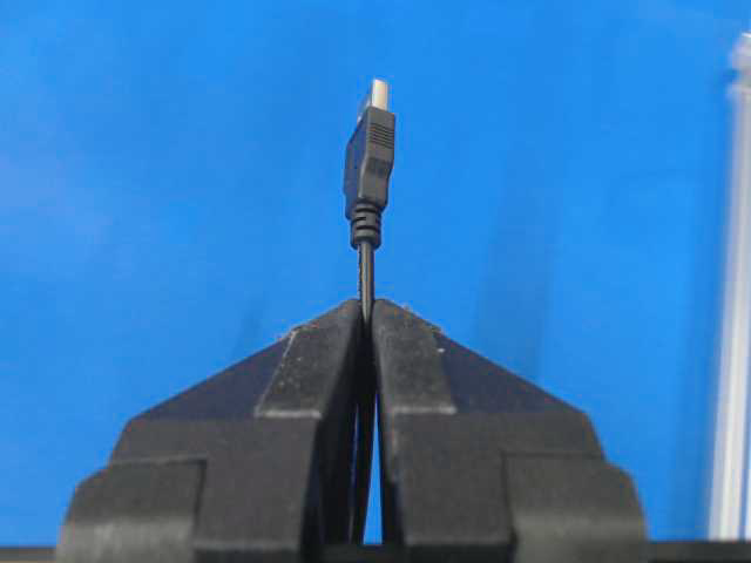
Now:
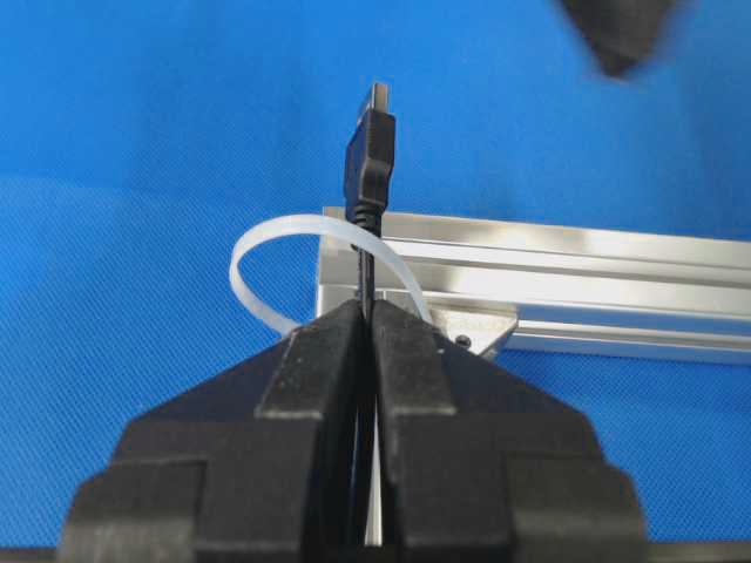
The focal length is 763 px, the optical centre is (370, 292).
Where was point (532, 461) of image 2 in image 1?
on the gripper
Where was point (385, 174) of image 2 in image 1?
moved
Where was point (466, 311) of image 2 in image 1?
out of view
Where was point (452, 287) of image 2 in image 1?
out of view
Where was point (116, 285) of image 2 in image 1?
[573, 46]
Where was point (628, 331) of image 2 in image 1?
out of view
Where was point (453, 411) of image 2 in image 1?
on the gripper
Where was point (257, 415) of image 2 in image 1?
on the gripper
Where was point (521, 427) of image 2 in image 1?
on the gripper
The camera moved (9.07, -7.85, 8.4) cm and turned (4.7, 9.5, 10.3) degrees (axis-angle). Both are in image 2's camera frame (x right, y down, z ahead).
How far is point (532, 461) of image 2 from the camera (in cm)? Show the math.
Match in image 1: it moves with the camera, so can't triangulate
Depth by eye ~ 8.1 cm
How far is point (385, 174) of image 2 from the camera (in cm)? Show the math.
Match in image 1: it moved, so can't triangulate
Depth by eye ~ 15.1 cm
